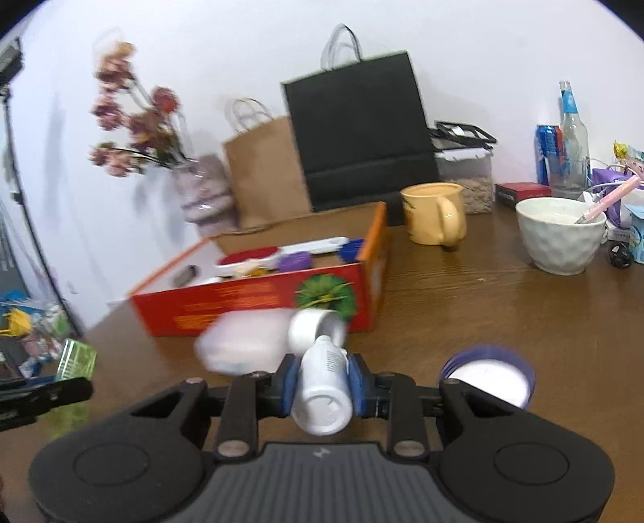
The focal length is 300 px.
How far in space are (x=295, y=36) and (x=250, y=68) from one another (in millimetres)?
133

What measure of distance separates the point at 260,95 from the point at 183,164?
0.24 meters

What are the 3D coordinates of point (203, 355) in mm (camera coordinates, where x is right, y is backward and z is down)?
(-109, -253, 59)

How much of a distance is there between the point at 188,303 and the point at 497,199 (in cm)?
59.3

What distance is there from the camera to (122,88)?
1.507 ft

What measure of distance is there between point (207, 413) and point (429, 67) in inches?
26.34

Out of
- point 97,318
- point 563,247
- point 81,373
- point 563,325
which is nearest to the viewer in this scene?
point 81,373

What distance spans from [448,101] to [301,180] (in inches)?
14.04

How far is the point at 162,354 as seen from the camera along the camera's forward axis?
0.33 meters

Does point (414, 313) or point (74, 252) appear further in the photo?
point (74, 252)

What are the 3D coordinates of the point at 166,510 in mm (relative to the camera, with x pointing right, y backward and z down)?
(-26, -35, 37)

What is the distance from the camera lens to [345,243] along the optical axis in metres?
0.45

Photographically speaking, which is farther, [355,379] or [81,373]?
[81,373]

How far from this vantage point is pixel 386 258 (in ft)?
1.25

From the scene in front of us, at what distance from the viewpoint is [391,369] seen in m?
0.22

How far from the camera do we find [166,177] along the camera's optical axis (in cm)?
76.5

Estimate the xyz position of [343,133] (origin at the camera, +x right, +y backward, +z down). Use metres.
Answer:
(0.035, -0.489, -0.283)

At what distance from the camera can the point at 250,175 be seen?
2.068 ft

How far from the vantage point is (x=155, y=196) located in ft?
2.66

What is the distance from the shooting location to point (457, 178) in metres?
0.48

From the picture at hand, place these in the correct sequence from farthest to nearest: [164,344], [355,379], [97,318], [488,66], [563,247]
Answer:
[97,318] → [488,66] → [164,344] → [563,247] → [355,379]

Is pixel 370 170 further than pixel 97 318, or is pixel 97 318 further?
pixel 97 318

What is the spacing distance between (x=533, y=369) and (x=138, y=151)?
2.757 feet
